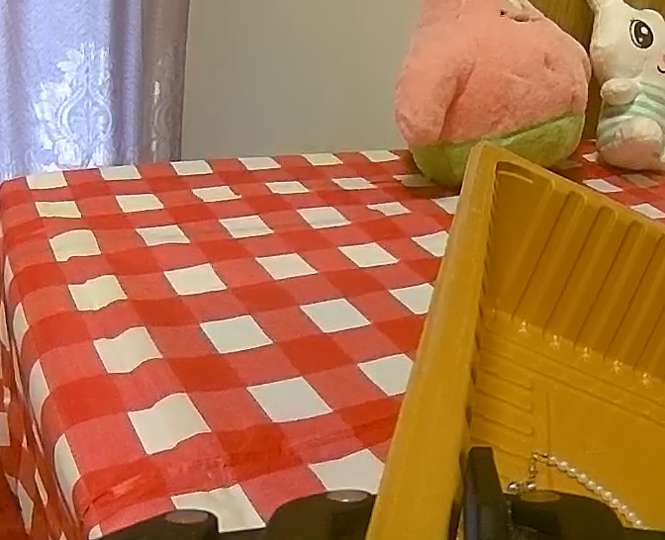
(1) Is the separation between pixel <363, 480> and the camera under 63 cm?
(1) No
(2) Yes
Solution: 2
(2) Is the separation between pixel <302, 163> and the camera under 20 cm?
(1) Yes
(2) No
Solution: 2
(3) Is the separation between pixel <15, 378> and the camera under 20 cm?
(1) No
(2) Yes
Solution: 1
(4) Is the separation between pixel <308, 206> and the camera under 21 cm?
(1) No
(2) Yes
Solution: 1
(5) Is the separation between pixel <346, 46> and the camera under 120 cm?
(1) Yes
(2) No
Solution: 1
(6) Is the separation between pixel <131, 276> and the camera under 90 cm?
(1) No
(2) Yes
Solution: 2
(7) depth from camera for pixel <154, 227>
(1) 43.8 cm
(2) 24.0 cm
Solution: 1
